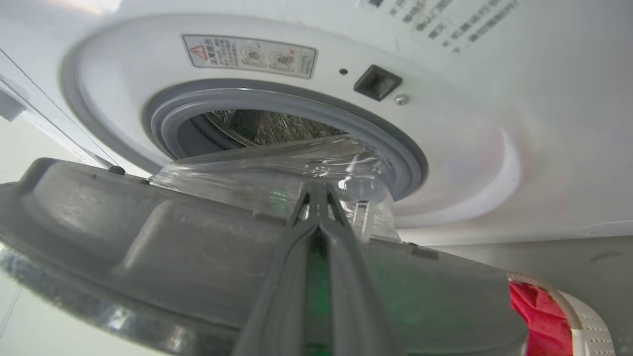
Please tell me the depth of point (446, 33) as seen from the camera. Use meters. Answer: 0.093m
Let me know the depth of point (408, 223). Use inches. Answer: 17.0in
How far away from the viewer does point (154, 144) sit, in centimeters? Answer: 29.4cm
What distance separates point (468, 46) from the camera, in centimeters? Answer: 9.7cm
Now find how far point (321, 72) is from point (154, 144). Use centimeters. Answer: 24.7cm
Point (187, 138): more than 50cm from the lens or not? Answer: nope
